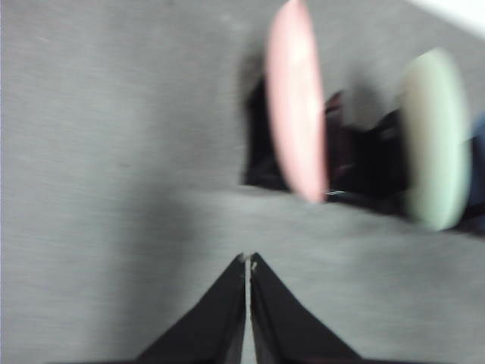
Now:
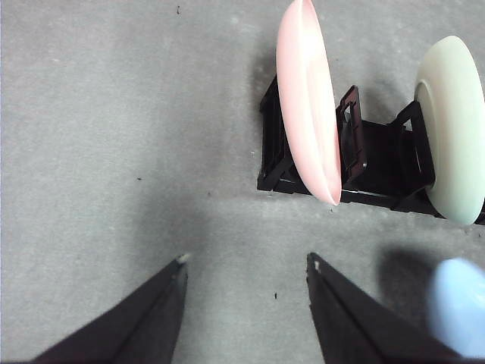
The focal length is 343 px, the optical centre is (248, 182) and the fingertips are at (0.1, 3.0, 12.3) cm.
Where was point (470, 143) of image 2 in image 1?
[443, 152]
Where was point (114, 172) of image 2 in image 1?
[98, 157]
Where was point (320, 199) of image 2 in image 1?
[303, 197]
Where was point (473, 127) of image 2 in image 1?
[447, 137]
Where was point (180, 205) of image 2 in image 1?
[163, 195]
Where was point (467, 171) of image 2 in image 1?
[440, 179]
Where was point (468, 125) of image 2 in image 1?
[443, 135]
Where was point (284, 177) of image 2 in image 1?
[267, 173]
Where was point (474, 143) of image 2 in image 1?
[447, 153]
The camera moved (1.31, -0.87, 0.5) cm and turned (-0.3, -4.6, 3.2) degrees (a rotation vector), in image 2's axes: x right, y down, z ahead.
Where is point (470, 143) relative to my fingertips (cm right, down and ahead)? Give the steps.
Same point in image 1: (443, 152)
Lens distortion: small
With the camera's turn undone = (443, 152) rotated by (0.3, 4.6, -3.2) degrees = (479, 136)
Shift in x = 479 - 470 = 9 px, too small to triangulate
Estimated depth ≈ 28.6 cm
Right of the camera ≈ 18.3 cm
Down from the camera ≈ -3.2 cm
Offset = (right, down, depth) - fingertips = (18.3, -3.2, 28.6) - (0.1, 3.0, 12.3) = (18.2, -6.2, 16.3) cm
Between the fingers? no
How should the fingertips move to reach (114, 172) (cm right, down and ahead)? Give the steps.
Same point in image 1: (98, 157)
Lens distortion: small
With the camera's turn undone = (98, 157) rotated by (0.3, 4.6, -3.2) degrees = (129, 163)
Shift in x = 129 - 114 = 15 px
Pixels from centre = 129 - 248 = -119 px
Depth = (focal length * move right - pixels from centre * move ahead) / shift = (343 * 1.31 - (-119) * 0.5) / 15 = (449.33 - (-59.5)) / 15 = 508.83 / 15 = 33.9 cm
Right of the camera = (x - centre x) * depth / focal length = (114 - 248) * 33.9 / 343 = -13.2 cm
Down from the camera = (y - centre y) * depth / focal length = (172 - 182) * 33.9 / 343 = -1.0 cm
Offset = (right, down, depth) - fingertips = (-13.2, -1.0, 33.9) - (0.1, 3.0, 12.3) = (-13.3, -4.0, 21.6) cm
Between the fingers? no
